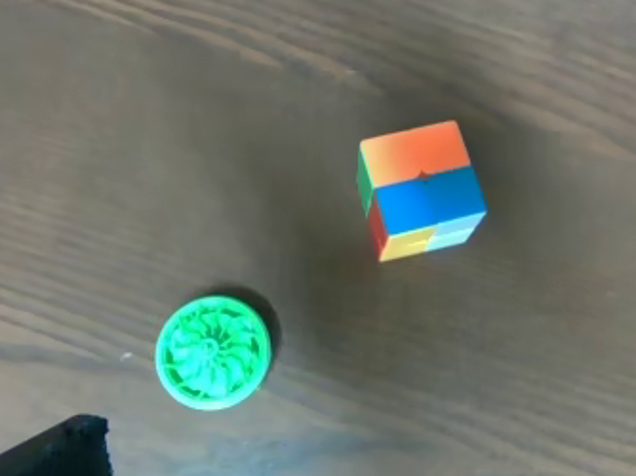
Which lateral direction should the end effector move to line up with the multicoloured cube seen at x=419, y=189?
A) right B) left
A)
As pictured, are the gripper fingers to the left or the right of the green round toy?
A) left B) right
B)
For reaching the multicoloured cube seen at x=419, y=189, does the green round toy go up or down in the picture?
A) down B) up
B)
